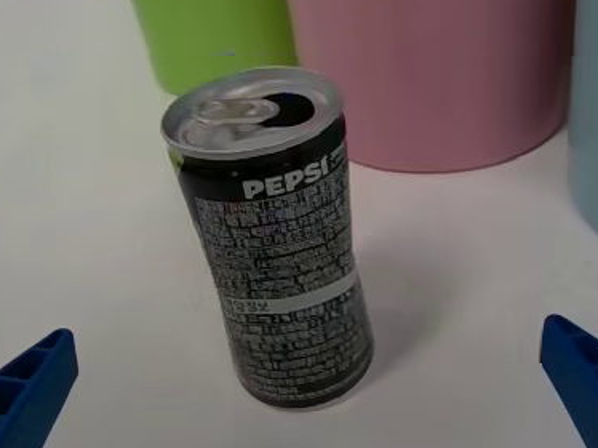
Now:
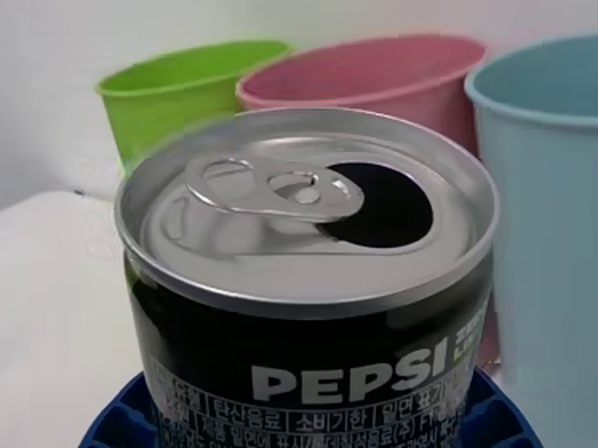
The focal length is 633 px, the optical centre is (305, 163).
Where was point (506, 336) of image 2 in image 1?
[594, 41]
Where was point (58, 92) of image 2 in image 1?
out of view
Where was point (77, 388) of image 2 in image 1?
[34, 142]
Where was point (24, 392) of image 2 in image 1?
out of view
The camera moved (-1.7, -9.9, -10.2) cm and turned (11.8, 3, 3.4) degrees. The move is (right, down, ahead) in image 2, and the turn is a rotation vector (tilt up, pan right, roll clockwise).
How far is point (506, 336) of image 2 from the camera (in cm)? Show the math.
Same point in image 1: (594, 41)
Lens distortion: small
Corrected for the turn = (594, 41) rotated by (-11.8, -3, -3.4) degrees = (546, 159)
Parallax in y = 159 - 336 = -177 px
Pixels from centre = 159 - 163 = -4 px
Depth = (focal length * move down - pixels from centre * move ahead) / parallax = (633 * (-9.9) - (-4) * (-10.2)) / (-177) = (-6266.7 - 40.8) / (-177) = -6307.5 / (-177) = 35.6 cm
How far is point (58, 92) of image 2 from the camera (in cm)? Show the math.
Same point in image 1: out of view, so can't triangulate
Estimated depth ~ 83.4 cm
